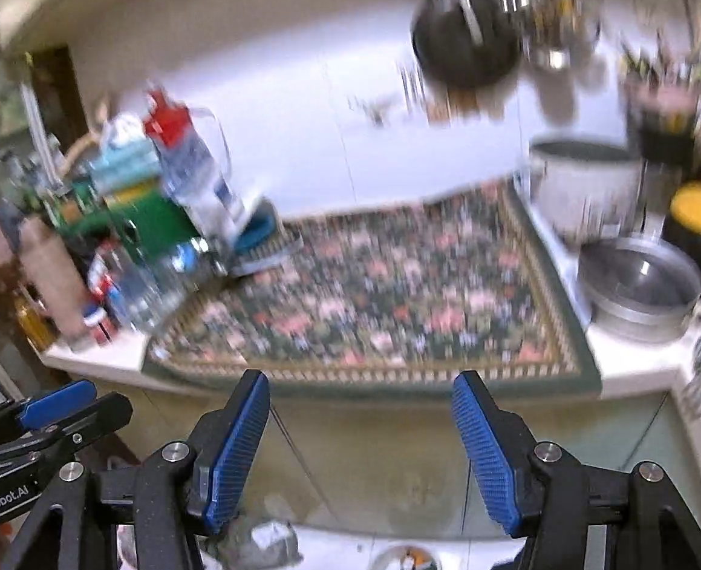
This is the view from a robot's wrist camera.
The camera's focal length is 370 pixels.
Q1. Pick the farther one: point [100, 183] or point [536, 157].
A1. Point [100, 183]

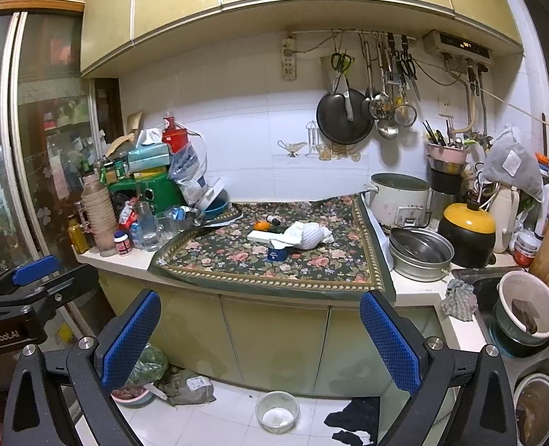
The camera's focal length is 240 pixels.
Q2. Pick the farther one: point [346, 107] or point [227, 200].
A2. Point [227, 200]

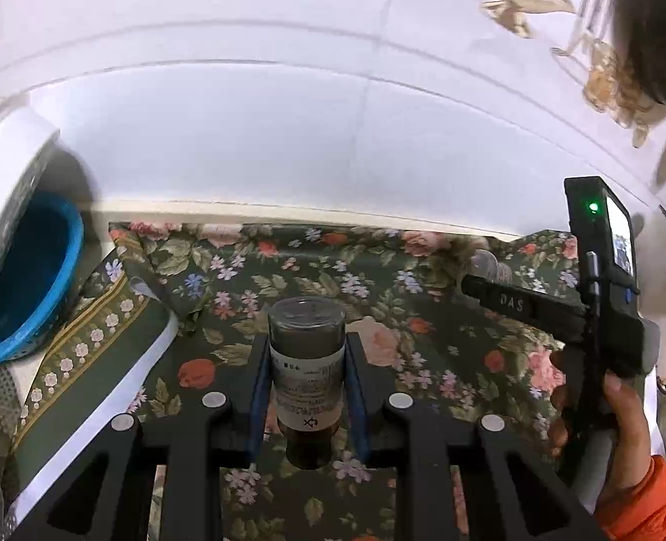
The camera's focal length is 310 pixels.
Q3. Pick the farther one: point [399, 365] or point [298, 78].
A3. Point [399, 365]

